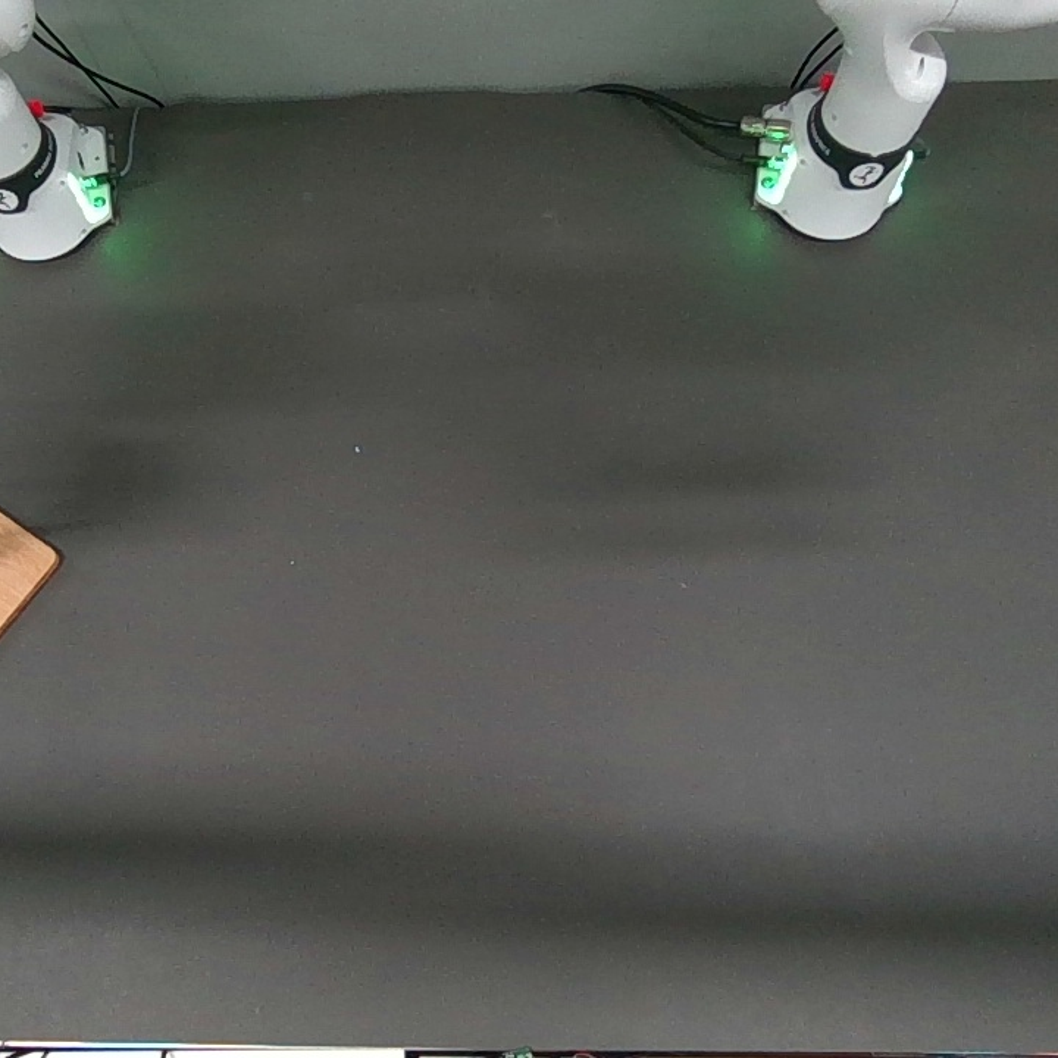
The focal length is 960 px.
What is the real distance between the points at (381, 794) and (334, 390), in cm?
48.6
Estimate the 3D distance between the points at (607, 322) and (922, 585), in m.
0.47
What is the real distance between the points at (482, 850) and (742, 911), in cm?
26.4
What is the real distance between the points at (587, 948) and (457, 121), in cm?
104.4
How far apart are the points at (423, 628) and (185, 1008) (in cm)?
45.1
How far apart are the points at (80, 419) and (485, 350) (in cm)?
50.8
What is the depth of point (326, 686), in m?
1.05
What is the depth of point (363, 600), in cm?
108.8
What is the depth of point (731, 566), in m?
1.08
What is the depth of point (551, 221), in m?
1.24
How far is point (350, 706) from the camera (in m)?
1.04
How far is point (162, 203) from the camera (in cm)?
129.0
